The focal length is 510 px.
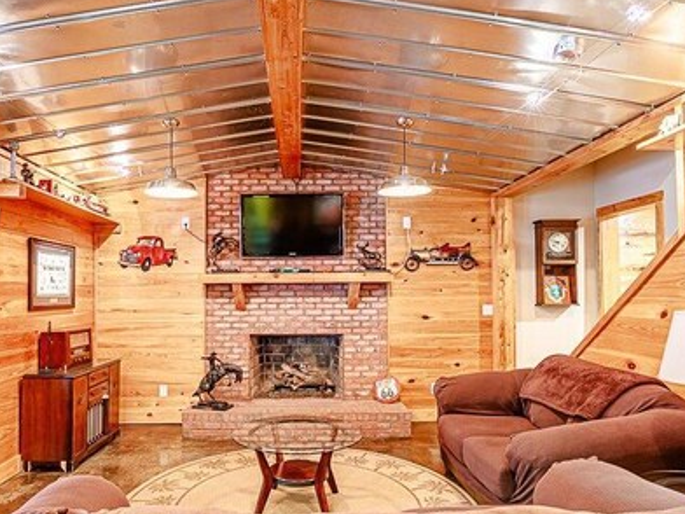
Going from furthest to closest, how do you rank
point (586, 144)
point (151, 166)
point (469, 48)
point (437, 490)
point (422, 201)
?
point (422, 201) → point (151, 166) → point (586, 144) → point (437, 490) → point (469, 48)

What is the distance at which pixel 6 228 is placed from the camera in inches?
140

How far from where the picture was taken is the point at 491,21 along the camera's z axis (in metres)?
2.53

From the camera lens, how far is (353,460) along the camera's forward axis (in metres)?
3.98

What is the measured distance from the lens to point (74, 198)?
14.1 feet

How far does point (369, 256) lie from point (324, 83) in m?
2.41

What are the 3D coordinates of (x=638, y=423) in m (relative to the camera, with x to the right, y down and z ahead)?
(1.35, 0.79, 2.51)

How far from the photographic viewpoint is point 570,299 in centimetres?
548

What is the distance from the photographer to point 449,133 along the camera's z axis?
4.15 meters

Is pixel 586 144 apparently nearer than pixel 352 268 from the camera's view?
Yes

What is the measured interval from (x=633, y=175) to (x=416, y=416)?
9.93ft

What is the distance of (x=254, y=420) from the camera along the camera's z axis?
4.59 metres

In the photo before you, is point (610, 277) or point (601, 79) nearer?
point (601, 79)

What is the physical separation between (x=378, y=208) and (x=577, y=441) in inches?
140

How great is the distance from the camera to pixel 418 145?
4.55 metres

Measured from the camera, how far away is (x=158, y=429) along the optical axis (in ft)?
15.9

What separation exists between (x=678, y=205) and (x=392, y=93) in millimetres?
1815

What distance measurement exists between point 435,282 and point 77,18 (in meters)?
4.20

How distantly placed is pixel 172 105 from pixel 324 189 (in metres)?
2.35

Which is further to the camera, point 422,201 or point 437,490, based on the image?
point 422,201

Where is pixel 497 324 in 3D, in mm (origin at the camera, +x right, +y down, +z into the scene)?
(1542, 710, 5428)

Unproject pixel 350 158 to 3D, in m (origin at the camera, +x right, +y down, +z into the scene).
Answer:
(0.04, -0.95, 5.19)

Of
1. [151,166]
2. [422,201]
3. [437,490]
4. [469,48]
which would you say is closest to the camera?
[469,48]
